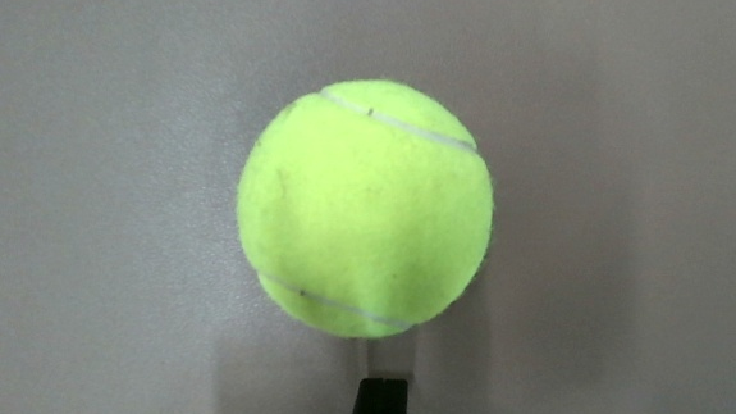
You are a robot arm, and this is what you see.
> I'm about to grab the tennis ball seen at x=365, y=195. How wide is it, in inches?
2.4 inches
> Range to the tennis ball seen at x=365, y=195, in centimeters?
10.7 centimeters
